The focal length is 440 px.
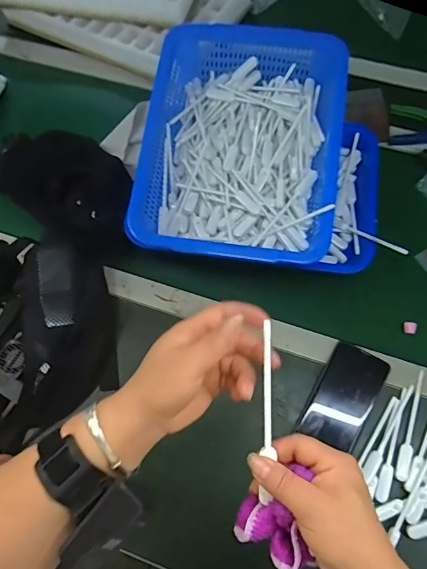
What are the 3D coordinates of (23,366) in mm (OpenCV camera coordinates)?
(-244, 105, 563)

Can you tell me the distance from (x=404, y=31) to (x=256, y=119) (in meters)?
0.423

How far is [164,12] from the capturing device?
767 mm

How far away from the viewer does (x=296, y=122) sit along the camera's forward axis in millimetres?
616

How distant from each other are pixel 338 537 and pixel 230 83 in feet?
2.018

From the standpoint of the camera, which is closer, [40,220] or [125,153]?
[40,220]

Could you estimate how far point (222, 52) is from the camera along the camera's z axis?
2.224ft

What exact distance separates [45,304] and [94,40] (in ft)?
1.685

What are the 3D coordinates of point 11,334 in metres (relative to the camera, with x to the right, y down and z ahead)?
(-0.265, 0.066, 0.578)

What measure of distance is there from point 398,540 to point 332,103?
0.562m

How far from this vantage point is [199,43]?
0.667 meters

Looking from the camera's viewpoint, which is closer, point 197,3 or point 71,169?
point 71,169

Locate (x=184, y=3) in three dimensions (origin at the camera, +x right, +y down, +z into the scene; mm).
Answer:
(-51, -490, 766)

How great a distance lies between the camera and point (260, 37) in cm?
66.2

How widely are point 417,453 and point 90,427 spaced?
0.421 m

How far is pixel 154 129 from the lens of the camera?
0.612 m

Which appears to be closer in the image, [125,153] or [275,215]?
[275,215]

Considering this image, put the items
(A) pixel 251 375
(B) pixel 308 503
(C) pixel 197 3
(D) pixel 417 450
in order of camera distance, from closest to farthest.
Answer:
1. (B) pixel 308 503
2. (A) pixel 251 375
3. (D) pixel 417 450
4. (C) pixel 197 3

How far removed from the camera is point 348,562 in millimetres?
293

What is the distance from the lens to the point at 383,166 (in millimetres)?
727

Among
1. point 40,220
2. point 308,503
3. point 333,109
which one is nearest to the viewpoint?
point 308,503

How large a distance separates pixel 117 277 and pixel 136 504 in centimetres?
40.1

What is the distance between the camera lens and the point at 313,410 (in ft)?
1.858
